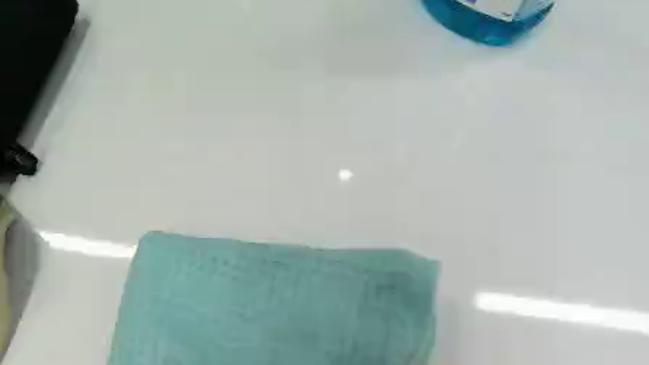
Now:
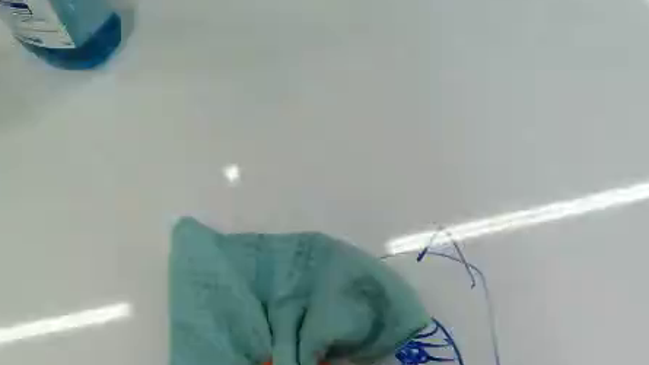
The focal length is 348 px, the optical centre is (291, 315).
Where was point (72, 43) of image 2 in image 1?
[512, 16]
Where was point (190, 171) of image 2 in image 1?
[612, 199]
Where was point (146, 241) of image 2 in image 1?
[556, 260]
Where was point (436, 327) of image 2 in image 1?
out of view
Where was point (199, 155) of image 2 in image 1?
[623, 185]
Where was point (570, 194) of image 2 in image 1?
out of view
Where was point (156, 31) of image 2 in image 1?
[571, 33]
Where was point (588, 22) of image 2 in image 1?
out of view
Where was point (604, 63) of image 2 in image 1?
out of view
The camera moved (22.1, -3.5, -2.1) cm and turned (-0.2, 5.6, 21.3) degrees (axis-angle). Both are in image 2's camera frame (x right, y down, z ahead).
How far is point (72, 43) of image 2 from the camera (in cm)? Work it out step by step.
Same point in image 1: (512, 16)
Lens distortion: too large to triangulate
Depth by eye ~ 27.6 cm
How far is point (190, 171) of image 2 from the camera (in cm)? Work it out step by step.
Same point in image 1: (612, 199)
Lens distortion: small
With the camera's turn undone = (612, 199) rotated by (0.2, -5.6, -21.3) degrees = (498, 111)
Parallax in x = 498 - 190 = 308 px
Pixels from centre = 498 - 291 = 207 px
Depth = (focal length * move right - pixels from centre * move ahead) / parallax = (348 * 22.1 - 207 * (-2.1)) / 308 = (7690.8 - (-434.7)) / 308 = 8125.5 / 308 = 26.4 cm
